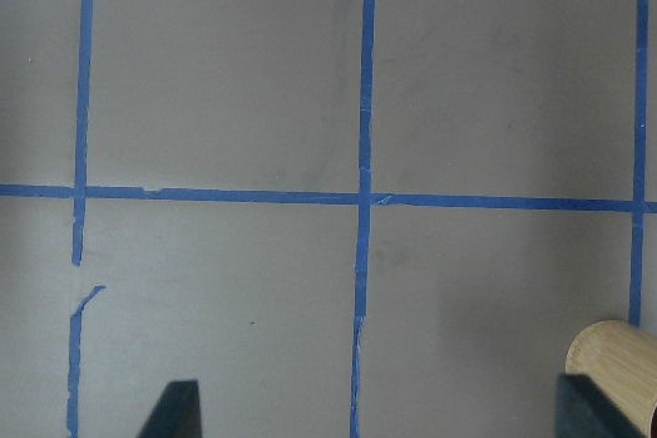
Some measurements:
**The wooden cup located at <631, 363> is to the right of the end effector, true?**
yes

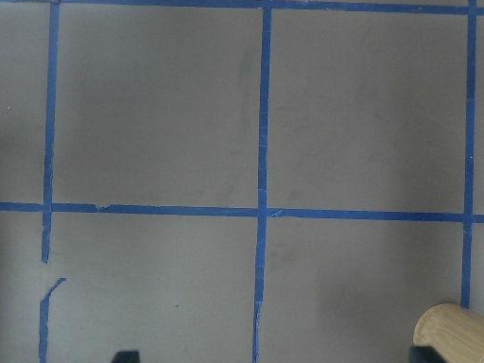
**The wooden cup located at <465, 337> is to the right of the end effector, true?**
yes

